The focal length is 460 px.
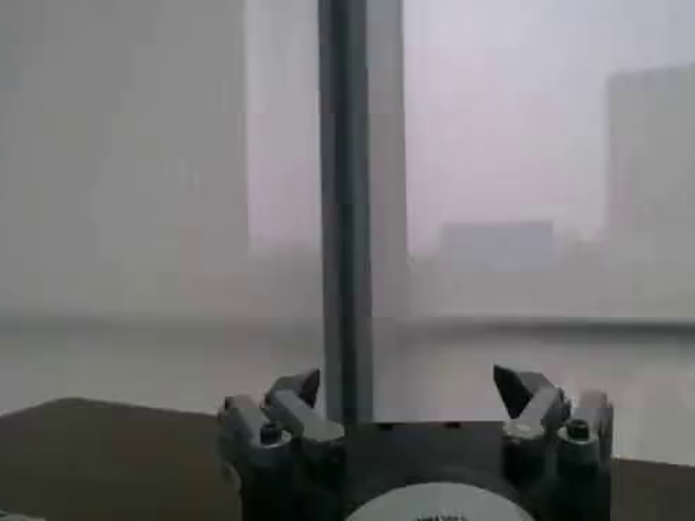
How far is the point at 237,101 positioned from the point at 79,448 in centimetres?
69.0

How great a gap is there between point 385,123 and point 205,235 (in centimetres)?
45.0

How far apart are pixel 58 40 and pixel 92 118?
22.4cm

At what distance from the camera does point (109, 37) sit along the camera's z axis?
3.638 feet

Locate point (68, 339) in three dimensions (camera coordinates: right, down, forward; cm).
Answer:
(-66.1, 18.7, 114.7)

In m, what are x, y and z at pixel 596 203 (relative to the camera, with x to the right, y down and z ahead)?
(0.420, -0.097, 0.744)

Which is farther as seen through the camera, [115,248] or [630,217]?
[115,248]

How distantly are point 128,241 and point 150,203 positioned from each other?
0.105 m

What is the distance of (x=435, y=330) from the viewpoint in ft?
2.795

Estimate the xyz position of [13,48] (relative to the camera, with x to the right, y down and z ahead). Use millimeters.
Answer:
(-831, -528, 1226)

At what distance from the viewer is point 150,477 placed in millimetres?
573

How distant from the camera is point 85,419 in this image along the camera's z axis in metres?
0.803

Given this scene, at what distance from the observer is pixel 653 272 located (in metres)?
0.712

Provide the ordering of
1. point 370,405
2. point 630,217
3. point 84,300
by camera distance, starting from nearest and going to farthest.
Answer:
point 630,217 < point 370,405 < point 84,300

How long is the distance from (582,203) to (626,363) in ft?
0.911

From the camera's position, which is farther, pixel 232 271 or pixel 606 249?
pixel 232 271

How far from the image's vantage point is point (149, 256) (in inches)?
42.06

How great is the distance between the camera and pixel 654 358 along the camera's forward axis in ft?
2.331

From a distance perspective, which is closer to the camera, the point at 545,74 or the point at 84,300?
the point at 545,74

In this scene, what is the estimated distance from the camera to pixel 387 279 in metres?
0.889

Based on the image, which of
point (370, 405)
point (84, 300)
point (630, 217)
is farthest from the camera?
point (84, 300)

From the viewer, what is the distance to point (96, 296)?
44.05 inches

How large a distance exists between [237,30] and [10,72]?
25.99 inches
